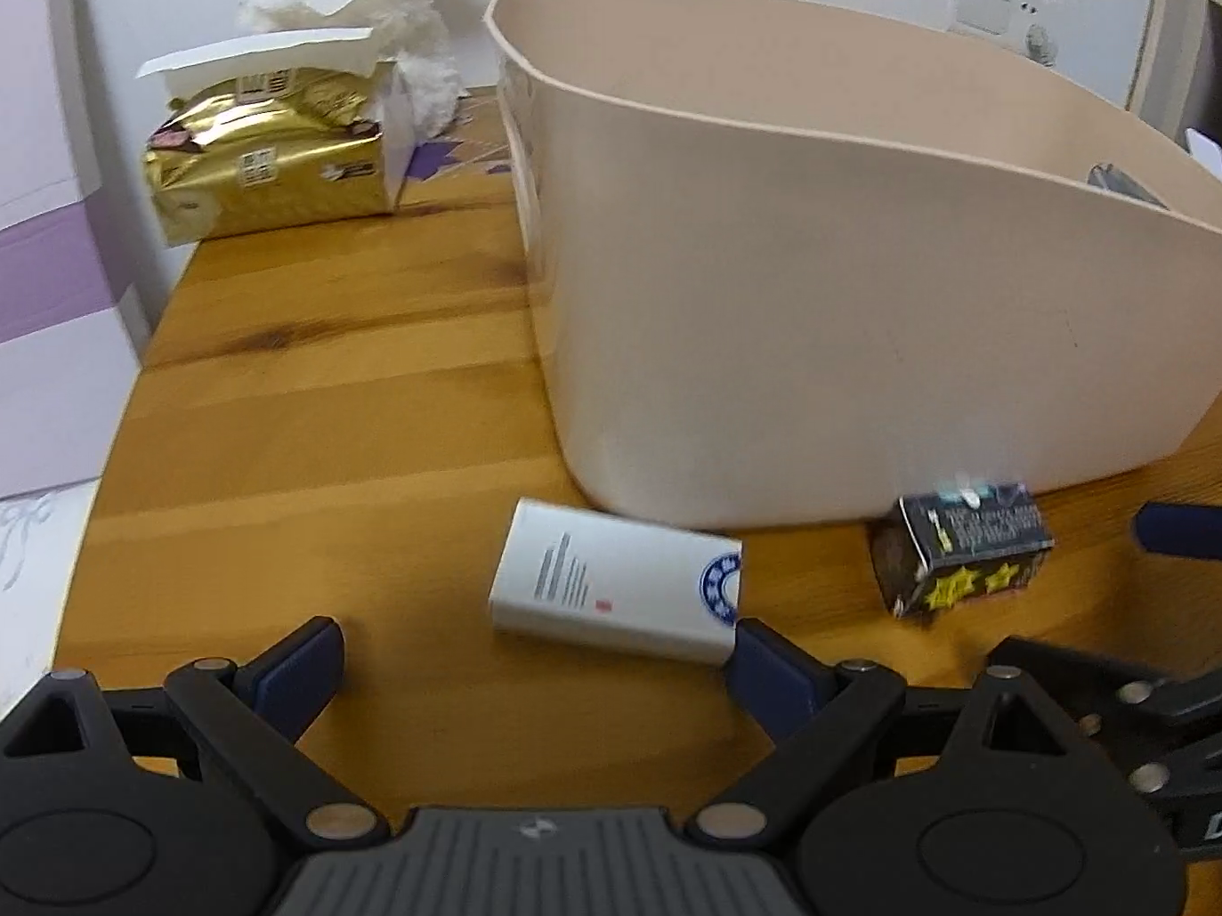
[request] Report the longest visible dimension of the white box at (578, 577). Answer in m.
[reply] 0.058 m.
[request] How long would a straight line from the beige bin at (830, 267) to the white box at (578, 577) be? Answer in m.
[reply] 0.090 m.
